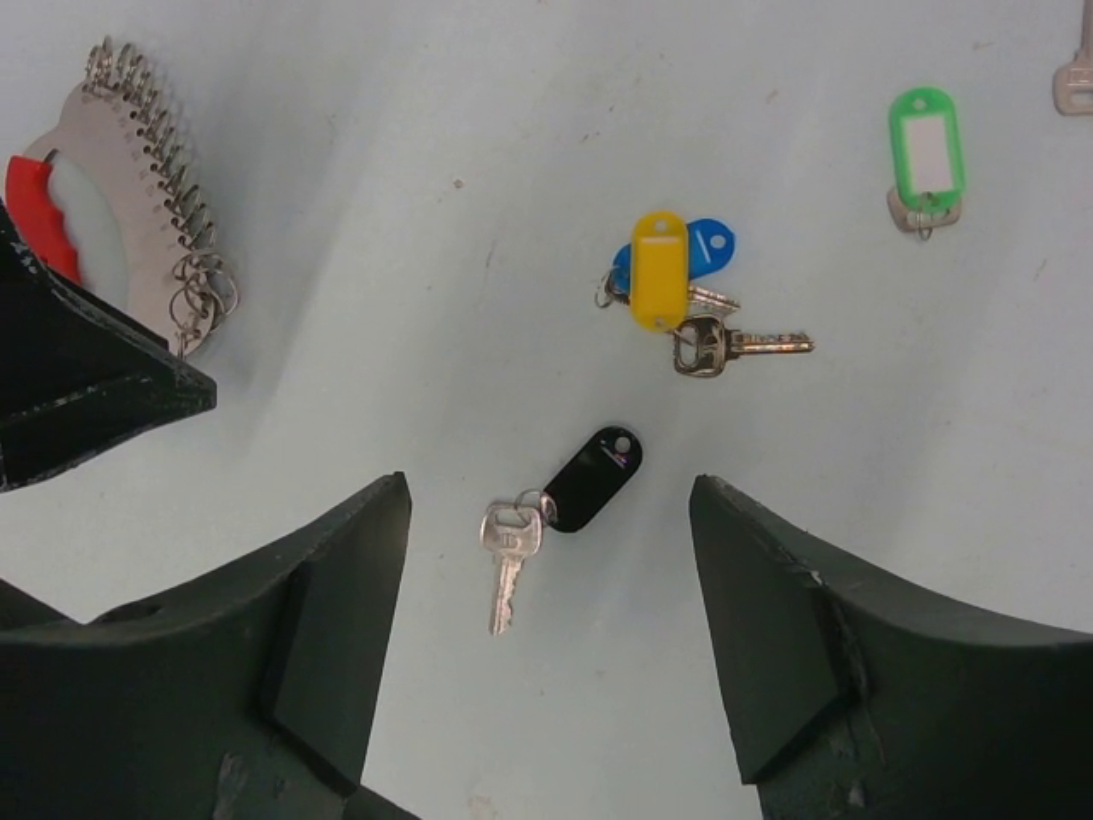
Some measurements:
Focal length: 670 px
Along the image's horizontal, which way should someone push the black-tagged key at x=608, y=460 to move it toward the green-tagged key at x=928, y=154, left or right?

Right.

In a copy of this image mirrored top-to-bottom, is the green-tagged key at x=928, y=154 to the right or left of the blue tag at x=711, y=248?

Right.

